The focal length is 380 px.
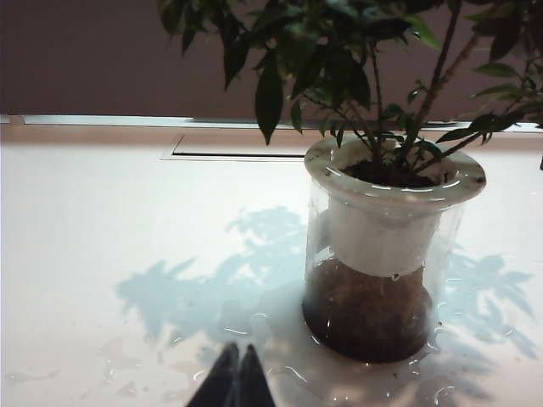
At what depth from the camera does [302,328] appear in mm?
304

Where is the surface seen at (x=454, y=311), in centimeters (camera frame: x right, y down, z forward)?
(14.7, 9.0, 32.4)

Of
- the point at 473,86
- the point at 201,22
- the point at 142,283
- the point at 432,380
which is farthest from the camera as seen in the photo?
the point at 473,86

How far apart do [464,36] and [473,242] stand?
1.268 feet

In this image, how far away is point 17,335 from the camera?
0.294 meters

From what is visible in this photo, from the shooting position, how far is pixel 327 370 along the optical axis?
0.890ft

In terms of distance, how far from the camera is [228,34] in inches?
6.71

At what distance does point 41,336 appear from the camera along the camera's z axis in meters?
0.294

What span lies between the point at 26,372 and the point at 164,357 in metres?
0.092

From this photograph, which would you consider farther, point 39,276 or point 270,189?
point 270,189

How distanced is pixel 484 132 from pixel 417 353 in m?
0.164

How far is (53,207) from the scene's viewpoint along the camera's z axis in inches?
18.23

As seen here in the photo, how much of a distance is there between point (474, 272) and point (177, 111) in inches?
21.71

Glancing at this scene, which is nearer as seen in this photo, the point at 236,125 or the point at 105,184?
the point at 105,184

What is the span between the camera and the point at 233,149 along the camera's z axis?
2.075 ft

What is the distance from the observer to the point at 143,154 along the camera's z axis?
609 millimetres

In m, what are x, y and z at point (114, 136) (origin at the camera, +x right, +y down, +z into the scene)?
(-0.288, -0.120, 0.677)

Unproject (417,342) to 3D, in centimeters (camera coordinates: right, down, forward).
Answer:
(10.3, 10.2, 28.6)

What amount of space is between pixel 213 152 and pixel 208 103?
125 mm

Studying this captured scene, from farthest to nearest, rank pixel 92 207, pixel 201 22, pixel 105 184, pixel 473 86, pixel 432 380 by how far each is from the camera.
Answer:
pixel 473 86 → pixel 105 184 → pixel 92 207 → pixel 432 380 → pixel 201 22

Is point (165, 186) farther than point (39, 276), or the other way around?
point (165, 186)

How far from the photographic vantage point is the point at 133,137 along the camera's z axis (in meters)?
0.674

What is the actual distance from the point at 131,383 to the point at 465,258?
0.321 meters
